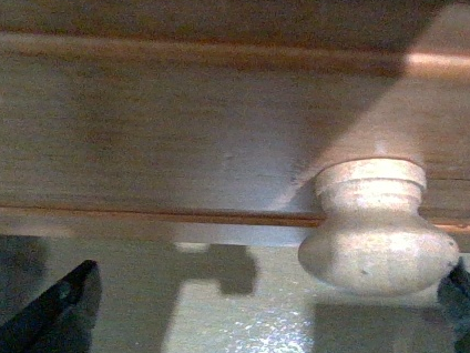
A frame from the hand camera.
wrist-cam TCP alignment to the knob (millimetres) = right 19, up 22
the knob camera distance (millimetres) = 81
